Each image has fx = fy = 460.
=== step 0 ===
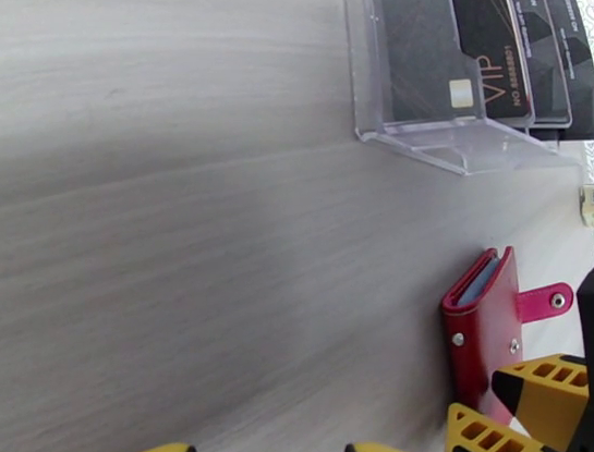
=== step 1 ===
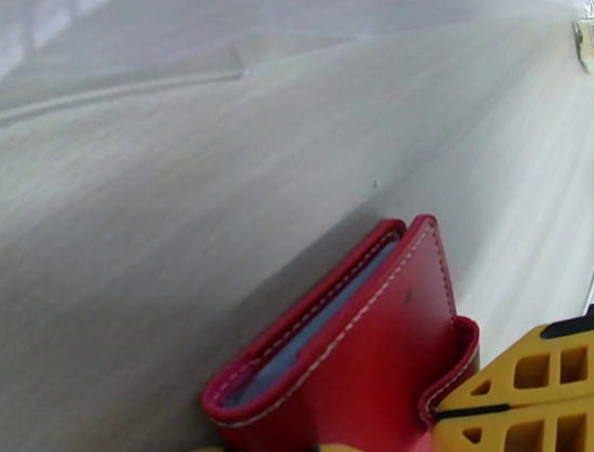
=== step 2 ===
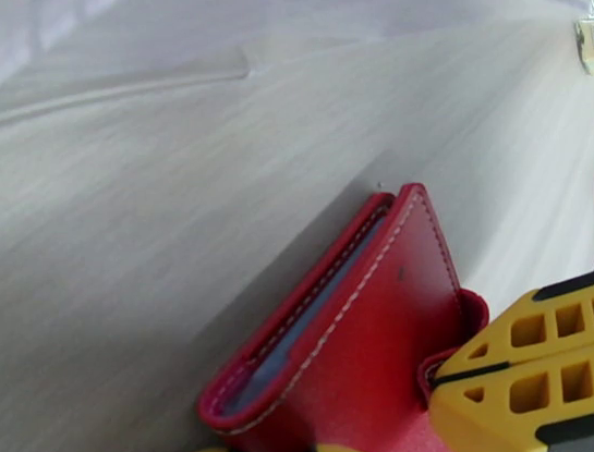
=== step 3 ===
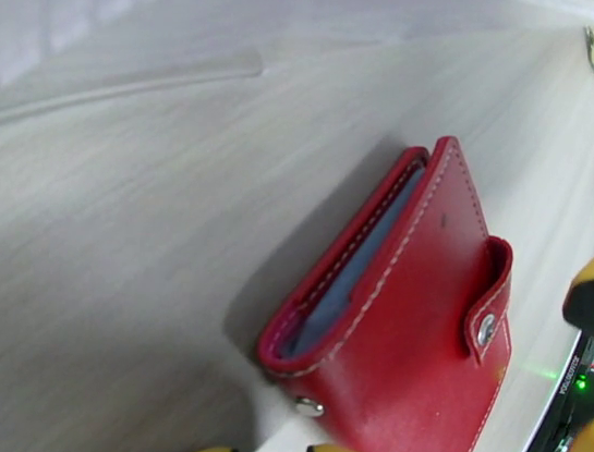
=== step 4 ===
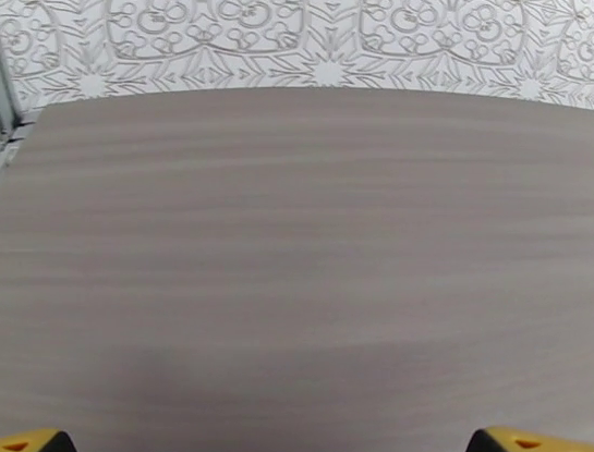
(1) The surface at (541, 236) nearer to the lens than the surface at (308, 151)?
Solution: Yep.
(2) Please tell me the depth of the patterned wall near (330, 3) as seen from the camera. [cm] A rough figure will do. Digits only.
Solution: 39
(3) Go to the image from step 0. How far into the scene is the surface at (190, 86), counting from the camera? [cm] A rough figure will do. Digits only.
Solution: 12
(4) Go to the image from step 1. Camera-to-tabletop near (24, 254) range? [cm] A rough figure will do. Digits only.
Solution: 6
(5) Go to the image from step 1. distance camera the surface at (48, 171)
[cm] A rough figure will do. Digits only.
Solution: 6
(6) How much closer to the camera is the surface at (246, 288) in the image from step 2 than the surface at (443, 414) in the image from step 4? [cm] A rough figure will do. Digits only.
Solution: 12
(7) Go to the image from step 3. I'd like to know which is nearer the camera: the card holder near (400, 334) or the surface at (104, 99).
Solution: surface at (104, 99)
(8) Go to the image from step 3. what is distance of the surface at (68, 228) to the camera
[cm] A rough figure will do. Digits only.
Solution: 6
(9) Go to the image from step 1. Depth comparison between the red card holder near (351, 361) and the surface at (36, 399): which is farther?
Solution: red card holder near (351, 361)
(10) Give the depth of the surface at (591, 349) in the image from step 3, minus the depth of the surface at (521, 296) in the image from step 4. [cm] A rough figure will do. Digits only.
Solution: 8
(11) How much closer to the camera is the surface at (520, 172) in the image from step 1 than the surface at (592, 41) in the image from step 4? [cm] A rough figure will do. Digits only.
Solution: 22
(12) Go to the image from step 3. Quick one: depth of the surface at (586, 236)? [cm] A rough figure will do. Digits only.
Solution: 33
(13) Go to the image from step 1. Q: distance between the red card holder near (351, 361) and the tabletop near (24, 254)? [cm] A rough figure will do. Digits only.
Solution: 7
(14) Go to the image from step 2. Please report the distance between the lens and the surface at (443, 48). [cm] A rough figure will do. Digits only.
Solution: 14
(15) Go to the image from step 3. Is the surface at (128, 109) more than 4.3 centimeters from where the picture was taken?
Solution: Yep.
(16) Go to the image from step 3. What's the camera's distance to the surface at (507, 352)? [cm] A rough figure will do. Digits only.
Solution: 15
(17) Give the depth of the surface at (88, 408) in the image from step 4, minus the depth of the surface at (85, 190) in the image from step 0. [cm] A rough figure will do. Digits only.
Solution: 10
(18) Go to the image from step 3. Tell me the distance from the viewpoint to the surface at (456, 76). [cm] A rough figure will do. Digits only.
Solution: 14
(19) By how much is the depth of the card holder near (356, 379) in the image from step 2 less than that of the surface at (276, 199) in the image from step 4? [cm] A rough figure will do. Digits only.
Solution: 23
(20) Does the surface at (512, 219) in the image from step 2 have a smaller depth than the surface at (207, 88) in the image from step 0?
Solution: Nope.
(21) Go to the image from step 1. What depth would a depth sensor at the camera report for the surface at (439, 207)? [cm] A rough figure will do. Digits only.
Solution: 14
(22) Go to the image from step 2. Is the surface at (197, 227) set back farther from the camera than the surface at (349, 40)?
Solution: Nope.
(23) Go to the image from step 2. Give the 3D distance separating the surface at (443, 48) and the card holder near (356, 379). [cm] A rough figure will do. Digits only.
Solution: 11
